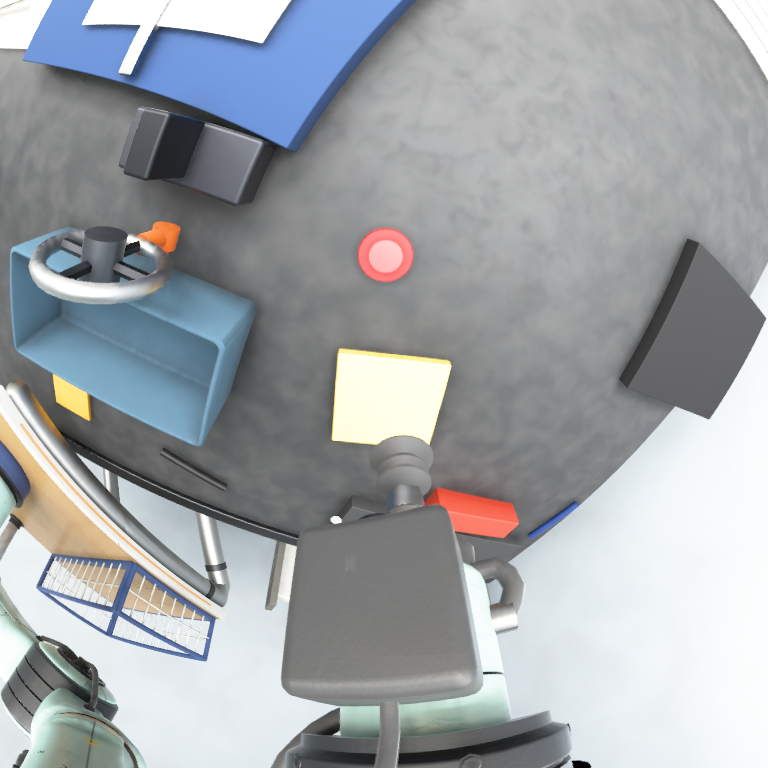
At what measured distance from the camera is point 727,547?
23.04 inches

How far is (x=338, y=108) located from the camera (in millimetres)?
270

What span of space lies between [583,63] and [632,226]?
0.710ft

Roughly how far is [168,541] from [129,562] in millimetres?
1377

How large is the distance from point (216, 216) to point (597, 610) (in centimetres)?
152.6

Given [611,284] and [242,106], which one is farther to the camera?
[611,284]

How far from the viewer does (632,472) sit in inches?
41.66

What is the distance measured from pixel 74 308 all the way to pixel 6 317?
22.8cm

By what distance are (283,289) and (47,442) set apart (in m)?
0.47

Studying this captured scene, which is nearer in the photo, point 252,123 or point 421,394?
point 252,123

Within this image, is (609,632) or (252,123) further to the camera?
(609,632)

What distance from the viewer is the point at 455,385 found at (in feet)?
1.50

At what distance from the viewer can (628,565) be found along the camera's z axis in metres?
0.90

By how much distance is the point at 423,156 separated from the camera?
0.991 feet

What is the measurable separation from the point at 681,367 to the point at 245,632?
6.594 ft

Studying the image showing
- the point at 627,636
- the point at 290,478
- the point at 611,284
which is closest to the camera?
the point at 611,284

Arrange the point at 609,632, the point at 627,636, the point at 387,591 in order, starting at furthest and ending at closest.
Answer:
the point at 609,632
the point at 627,636
the point at 387,591

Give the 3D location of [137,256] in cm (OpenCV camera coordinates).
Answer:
(-29.8, -15.4, 32.5)

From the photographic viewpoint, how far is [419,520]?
6.0cm

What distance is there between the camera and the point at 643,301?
0.39m

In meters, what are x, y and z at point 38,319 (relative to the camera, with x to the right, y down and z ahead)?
(-0.479, -0.089, 0.303)

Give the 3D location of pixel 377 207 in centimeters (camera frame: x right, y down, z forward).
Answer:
(-0.7, -18.5, 33.1)

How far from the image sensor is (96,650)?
33.27 inches
